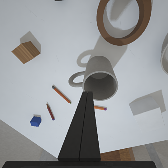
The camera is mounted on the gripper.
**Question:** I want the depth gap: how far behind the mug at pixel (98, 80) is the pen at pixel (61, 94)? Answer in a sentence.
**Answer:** The pen at pixel (61, 94) is more remote from the camera than the mug at pixel (98, 80) by 0.05 m.

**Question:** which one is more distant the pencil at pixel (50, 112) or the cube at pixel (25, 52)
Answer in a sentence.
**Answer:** Of the pencil at pixel (50, 112) and the cube at pixel (25, 52), the one with the larger depth is the pencil.

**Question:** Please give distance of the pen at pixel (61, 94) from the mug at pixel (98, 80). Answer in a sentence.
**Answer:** Measured point to point, the pen at pixel (61, 94) and the mug at pixel (98, 80) are 0.13 m apart.

